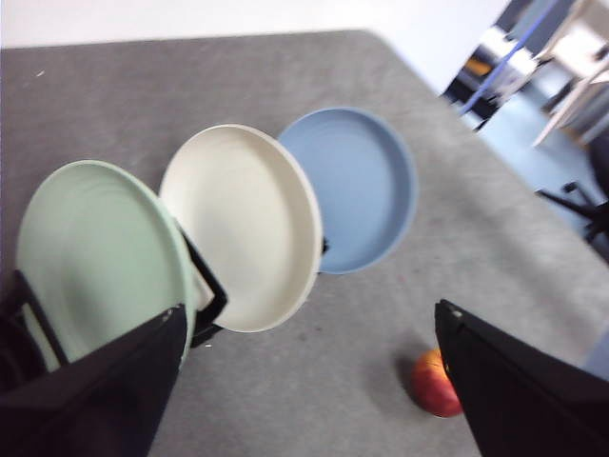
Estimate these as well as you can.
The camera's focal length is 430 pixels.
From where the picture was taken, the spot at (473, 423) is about 11 centimeters away.
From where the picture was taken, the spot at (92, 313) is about 38 centimeters away.
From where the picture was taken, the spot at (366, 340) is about 53 centimeters away.
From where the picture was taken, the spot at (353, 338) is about 53 centimeters away.
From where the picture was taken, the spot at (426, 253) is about 67 centimeters away.
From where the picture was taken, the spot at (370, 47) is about 98 centimeters away.
